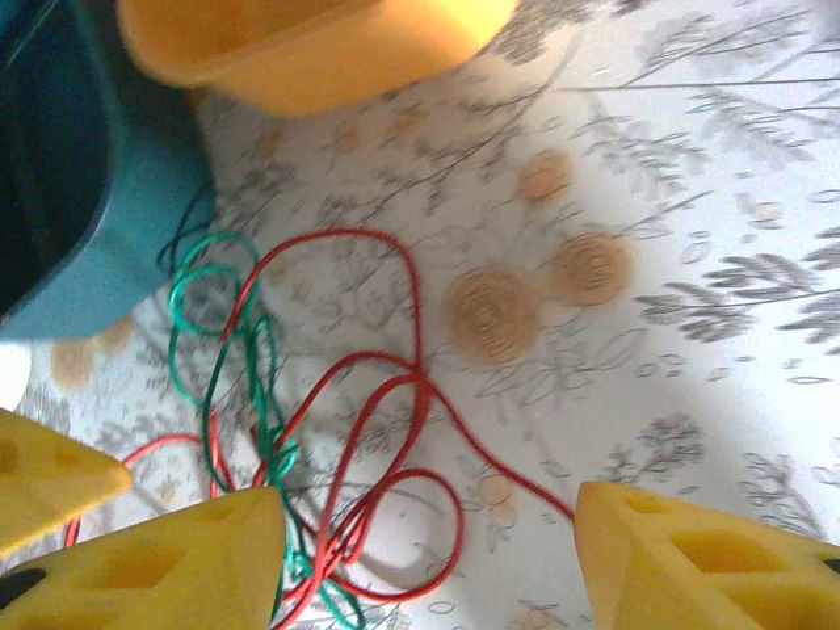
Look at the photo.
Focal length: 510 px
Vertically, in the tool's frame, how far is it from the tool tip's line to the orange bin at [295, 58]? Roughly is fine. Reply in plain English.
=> I'd say 8cm up.
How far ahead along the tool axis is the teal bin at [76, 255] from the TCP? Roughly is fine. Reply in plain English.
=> Roughly 14cm.
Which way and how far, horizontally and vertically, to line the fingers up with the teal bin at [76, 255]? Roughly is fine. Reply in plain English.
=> That's 15cm to the left and 0cm up.
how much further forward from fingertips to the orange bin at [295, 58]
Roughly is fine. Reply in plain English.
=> The orange bin at [295, 58]: 13cm.
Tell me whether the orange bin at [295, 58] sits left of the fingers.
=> Yep
